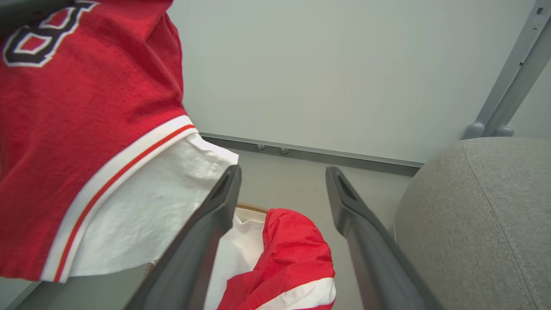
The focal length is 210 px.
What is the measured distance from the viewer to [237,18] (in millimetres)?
557

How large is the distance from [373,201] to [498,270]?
449mm

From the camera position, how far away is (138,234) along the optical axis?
0.176 meters

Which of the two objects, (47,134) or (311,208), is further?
(311,208)

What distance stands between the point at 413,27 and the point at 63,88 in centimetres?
60.4

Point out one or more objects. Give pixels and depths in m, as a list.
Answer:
- liner (239, 246): 0.492 m
- basket (248, 208): 0.475 m

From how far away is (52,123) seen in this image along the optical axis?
0.414 ft

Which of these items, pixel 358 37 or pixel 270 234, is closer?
pixel 270 234

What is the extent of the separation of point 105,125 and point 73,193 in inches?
2.06

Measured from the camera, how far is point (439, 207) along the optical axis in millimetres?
295

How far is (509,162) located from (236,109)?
2.211 feet

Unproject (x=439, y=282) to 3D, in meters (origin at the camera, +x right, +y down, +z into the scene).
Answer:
(0.197, 0.153, 0.246)

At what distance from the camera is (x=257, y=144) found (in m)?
0.854

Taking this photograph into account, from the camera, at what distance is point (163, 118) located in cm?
16.9

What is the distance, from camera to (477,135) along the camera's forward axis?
534 mm

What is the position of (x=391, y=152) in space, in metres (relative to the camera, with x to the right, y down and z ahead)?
(0.364, -0.008, 0.660)

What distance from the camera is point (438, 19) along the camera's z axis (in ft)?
1.426

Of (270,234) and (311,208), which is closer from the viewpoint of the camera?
(270,234)
